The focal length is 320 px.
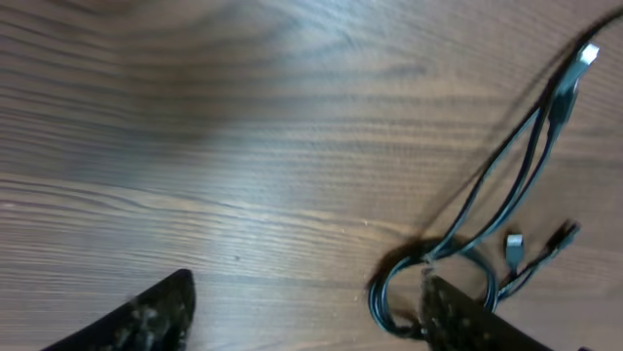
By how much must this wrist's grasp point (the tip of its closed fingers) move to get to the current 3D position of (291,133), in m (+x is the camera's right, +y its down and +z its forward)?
(-0.012, -0.061, 0.105)

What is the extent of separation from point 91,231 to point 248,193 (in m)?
0.11

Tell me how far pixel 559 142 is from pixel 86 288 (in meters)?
0.38

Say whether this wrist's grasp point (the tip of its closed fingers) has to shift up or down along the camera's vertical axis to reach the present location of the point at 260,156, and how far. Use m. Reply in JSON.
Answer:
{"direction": "up", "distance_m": 0.046}

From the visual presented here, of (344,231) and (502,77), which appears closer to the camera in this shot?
(502,77)

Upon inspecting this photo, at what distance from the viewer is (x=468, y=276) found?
328 mm

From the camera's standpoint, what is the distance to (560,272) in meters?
0.36

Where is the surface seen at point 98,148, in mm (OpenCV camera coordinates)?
(-122, -16, 179)

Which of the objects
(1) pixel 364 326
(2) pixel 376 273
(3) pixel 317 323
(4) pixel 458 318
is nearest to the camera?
(4) pixel 458 318

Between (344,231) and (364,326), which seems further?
(364,326)

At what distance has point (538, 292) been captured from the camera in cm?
37.7

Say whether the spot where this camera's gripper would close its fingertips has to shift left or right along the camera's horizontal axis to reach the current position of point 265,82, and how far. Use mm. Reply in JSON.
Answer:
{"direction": "left", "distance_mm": 26}

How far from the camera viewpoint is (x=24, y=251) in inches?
8.05

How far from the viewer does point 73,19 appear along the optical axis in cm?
14.6

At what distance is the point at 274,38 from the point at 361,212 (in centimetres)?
14.1

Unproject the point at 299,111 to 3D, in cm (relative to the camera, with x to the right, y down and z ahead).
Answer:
(-0.8, -3.9, 19.4)

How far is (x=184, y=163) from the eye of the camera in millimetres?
195

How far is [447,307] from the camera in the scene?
0.08 metres

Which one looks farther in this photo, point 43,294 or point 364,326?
point 364,326

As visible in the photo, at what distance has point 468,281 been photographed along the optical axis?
1.090ft

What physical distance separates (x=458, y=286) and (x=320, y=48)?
0.942 ft

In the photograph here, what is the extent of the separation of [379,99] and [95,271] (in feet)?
0.76

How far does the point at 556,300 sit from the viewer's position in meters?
0.40

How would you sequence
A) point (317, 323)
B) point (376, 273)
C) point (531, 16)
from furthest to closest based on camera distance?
point (317, 323)
point (376, 273)
point (531, 16)

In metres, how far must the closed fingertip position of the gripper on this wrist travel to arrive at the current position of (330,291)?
0.21

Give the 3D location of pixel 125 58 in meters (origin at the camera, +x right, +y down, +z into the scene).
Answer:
(-0.095, -0.059, 0.158)

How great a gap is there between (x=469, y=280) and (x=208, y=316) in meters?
0.26
